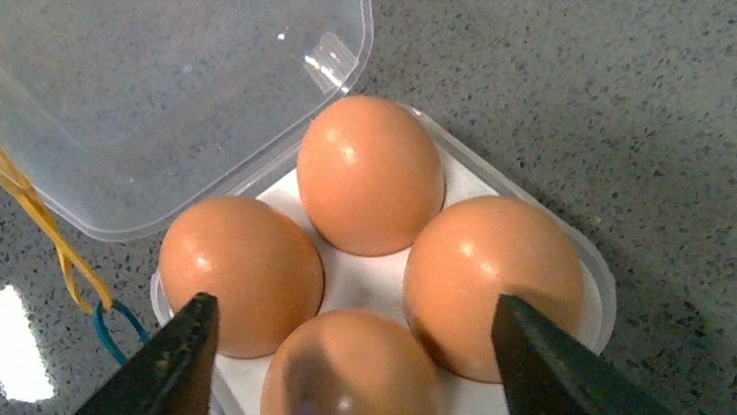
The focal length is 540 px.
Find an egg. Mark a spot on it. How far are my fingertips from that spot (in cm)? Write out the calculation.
Where the fingertips would meet: at (346, 310), depth ~ 10.0 cm
Egg: at (344, 412), depth ~ 10.7 cm
Forward = object depth - fingertip depth = 10.7 - 10.0 = 0.7 cm
Right of the fingertips ~ 0.0 cm
Down from the fingertips ~ 2.2 cm
Total distance = sqrt(forward**2 + right**2 + down**2) = sqrt(0.7**2 + 0.0**2 + 2.2**2) = 2.3 cm
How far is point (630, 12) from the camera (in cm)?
21.9
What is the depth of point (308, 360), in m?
0.116
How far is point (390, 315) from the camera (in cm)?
14.6
